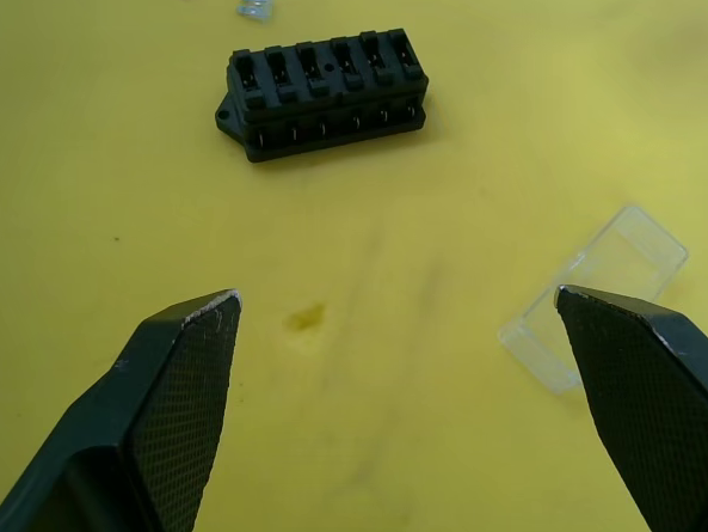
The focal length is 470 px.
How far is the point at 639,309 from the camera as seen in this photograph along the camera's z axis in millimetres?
78

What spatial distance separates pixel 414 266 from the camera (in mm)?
211

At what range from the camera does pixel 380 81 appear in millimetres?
208

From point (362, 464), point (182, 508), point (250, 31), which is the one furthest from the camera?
point (250, 31)

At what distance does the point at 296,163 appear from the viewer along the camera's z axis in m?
0.23

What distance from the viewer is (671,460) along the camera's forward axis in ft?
0.22

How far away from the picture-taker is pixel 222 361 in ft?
0.31

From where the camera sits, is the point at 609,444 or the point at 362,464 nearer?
the point at 609,444

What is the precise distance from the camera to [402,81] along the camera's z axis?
0.694 ft

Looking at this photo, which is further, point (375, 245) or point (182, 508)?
point (375, 245)

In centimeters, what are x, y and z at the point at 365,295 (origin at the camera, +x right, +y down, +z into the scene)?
(0.5, 1.2, 20.2)

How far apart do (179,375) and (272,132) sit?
0.523 ft

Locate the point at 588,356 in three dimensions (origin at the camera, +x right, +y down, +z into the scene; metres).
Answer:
(0.047, 0.018, 0.093)

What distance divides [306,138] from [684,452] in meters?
0.19

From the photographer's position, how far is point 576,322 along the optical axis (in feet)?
0.32

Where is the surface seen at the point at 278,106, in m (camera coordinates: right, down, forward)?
(-0.033, -0.069, 0.200)

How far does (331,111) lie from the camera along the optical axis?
0.21 meters

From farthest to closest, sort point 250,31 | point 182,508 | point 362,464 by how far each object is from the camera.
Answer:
point 250,31 > point 362,464 > point 182,508

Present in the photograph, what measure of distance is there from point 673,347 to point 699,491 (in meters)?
0.02

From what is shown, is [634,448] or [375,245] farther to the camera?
[375,245]

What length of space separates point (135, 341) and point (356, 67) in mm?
177

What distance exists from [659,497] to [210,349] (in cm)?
7.7

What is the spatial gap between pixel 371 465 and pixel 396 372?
36 mm
